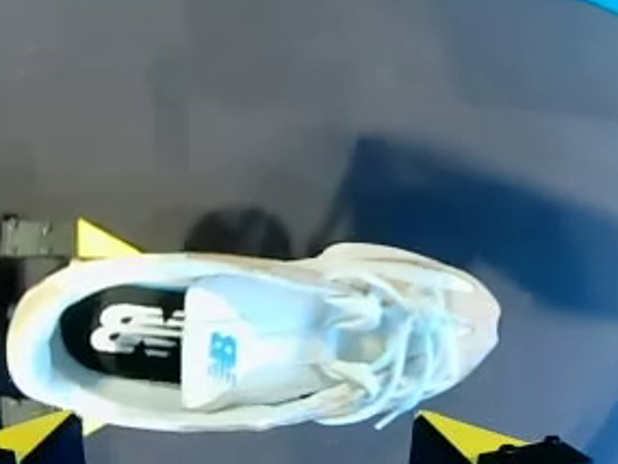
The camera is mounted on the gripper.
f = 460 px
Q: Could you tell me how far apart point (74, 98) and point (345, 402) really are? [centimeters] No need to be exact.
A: My estimate is 25 centimeters.
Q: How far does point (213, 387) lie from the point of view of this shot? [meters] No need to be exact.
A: Approximately 0.19 meters.
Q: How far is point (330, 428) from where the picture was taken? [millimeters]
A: About 302 millimeters.
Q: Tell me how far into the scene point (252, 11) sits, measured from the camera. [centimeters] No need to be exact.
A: Depth: 30 centimeters.
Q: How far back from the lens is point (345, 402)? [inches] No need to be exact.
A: Around 8 inches.
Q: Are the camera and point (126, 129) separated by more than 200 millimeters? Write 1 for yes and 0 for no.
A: 1
